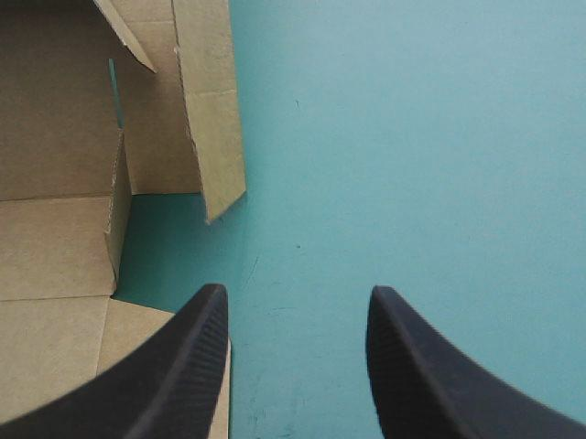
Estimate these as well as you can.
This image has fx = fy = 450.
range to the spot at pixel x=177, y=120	397 mm
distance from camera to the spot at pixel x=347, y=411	312 mm
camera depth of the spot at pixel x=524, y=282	359 mm
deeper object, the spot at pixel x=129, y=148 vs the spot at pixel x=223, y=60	The spot at pixel x=129, y=148
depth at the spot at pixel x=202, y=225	399 mm
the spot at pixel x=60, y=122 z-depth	388 mm
